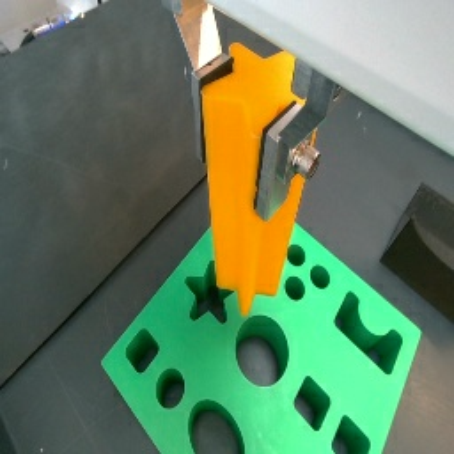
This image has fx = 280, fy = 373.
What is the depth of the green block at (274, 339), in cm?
28.2
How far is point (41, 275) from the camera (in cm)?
30.8
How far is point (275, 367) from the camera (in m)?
0.31
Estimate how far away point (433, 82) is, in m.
0.06
